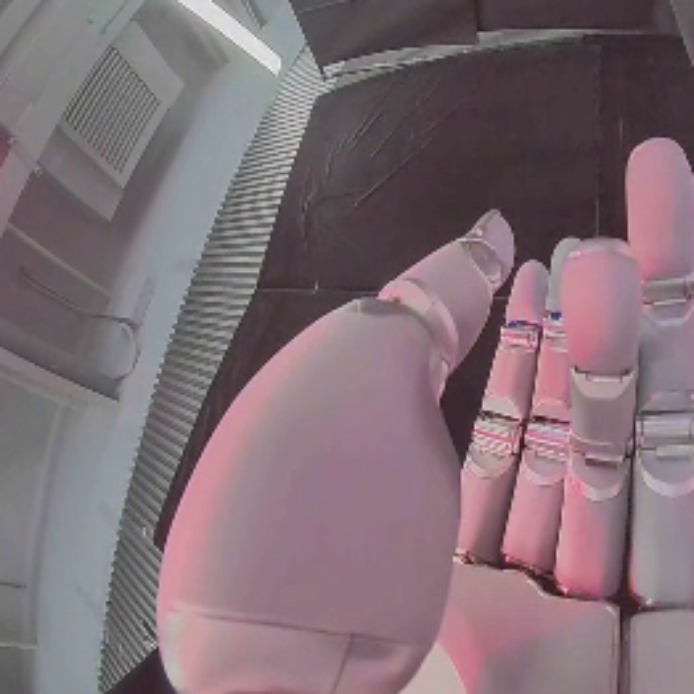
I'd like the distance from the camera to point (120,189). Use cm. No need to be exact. 175 cm.
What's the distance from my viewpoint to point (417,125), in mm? 1049 mm.
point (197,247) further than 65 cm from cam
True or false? True.
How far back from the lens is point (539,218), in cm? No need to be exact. 73 cm.
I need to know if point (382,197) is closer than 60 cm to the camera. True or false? False.
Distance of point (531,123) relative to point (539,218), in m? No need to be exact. 0.28 m.
